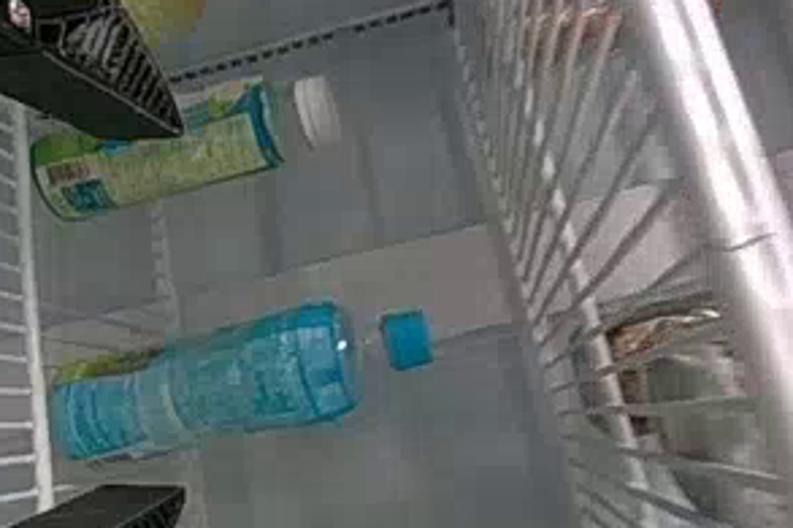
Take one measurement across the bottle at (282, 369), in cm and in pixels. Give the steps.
Real span ~ 19.8 cm
Edges: (51, 412), (429, 343)
Span in pixels = sqrt((429 - 51)**2 + (412 - 343)**2) = 384 px
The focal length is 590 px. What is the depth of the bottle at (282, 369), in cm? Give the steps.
Depth = focal length * real span / span in pixels = 590 * 19.8 / 384 = 30.4 cm
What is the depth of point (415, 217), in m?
0.500
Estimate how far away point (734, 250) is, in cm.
11.0
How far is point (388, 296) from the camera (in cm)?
47.8
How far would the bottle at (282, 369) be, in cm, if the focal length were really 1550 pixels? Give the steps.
Depth = focal length * real span / span in pixels = 1550 * 19.8 / 384 = 79.9 cm
